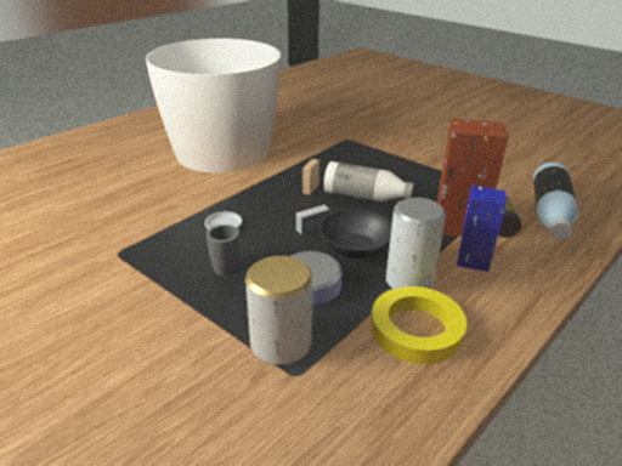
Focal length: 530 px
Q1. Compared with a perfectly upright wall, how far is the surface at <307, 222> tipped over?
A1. about 1°

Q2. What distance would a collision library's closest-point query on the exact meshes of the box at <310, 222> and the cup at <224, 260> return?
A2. about 12cm

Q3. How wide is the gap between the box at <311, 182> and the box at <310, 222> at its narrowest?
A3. about 9cm

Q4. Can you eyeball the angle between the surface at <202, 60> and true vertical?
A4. about 6°

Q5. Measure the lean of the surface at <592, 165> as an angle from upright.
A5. about 90°

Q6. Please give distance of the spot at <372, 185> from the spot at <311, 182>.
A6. about 11cm

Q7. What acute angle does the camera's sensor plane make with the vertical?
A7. about 33°

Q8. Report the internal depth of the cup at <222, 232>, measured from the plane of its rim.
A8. about 6cm

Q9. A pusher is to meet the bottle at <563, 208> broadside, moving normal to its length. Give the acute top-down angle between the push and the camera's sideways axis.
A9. about 16°

